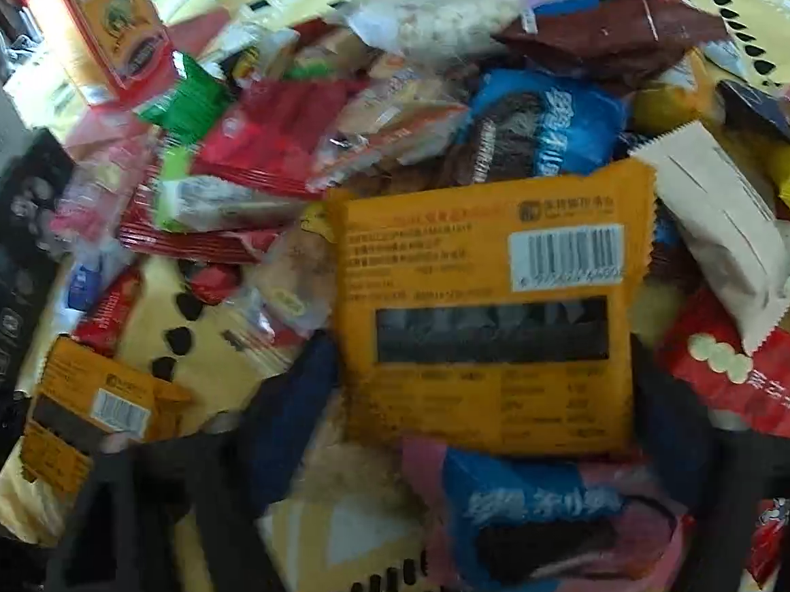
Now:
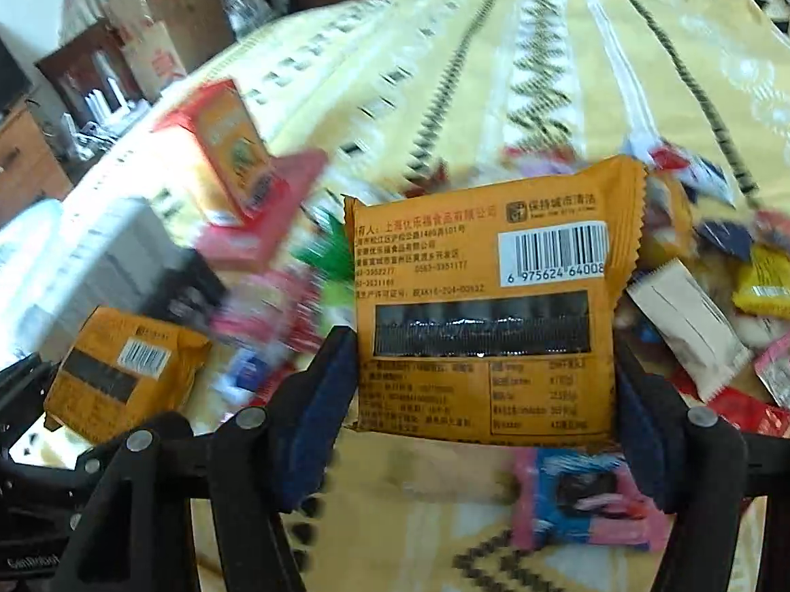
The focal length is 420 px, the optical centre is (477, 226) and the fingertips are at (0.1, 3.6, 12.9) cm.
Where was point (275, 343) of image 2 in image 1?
[109, 242]
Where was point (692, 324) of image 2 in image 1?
[734, 220]
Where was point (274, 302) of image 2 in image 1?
[108, 183]
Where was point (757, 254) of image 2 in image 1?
out of view
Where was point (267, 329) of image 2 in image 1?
[97, 221]
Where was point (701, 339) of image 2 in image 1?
[748, 247]
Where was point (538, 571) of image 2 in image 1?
out of view
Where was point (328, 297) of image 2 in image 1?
[169, 168]
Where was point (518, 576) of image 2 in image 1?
out of view
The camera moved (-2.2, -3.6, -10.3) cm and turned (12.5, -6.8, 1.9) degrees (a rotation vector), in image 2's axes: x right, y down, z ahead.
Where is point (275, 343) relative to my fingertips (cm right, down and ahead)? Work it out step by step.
Same point in image 1: (109, 242)
Lens distortion: too large to triangulate
Depth by eye ≈ 26.3 cm
Right of the camera ≈ -14.3 cm
Down from the camera ≈ 8.3 cm
From the fingertips = (right, down, depth) - fingertips = (-14.3, 8.3, 26.3) - (0.1, 3.6, 12.9) = (-14.4, 4.7, 13.4) cm
Would the fingertips close on that exact spot? no
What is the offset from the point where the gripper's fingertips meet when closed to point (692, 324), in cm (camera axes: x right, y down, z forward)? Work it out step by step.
Same point in image 1: (734, 220)
Lens distortion: significant, but it mostly cancels in the depth
Without the rotation = (734, 220) rotated by (-12.5, 6.8, -1.9) degrees = (816, 306)
Disparity in x = 816 - 692 = 124 px
Pixels from centre = 816 - 477 = 339 px
Depth = (focal length · move right - pixels from centre · move ahead) / disparity = (420 · (-2.2) - 339 · (-10.3)) / 124 = (-924 - (-3491.7)) / 124 = 2567.7 / 124 = 20.7 cm
Right of the camera ≈ 11.9 cm
Down from the camera ≈ 5.4 cm
From the fingertips = (right, down, depth) - fingertips = (11.9, 5.4, 20.7) - (0.1, 3.6, 12.9) = (11.8, 1.8, 7.8) cm
Would the fingertips close on that exact spot? no
